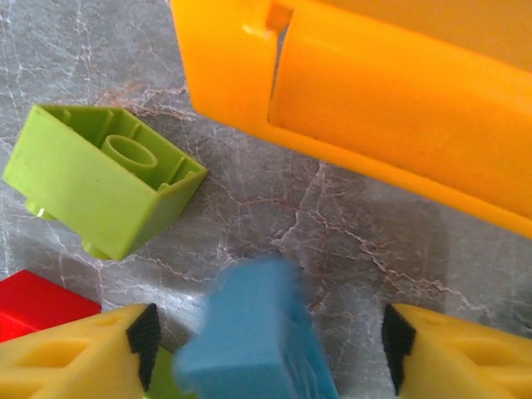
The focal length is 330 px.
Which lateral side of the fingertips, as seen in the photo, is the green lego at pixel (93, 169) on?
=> left
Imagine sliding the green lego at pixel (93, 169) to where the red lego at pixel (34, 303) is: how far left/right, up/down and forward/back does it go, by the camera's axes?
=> left 3.9 centimeters, then down 4.0 centimeters, then forward 3.6 centimeters
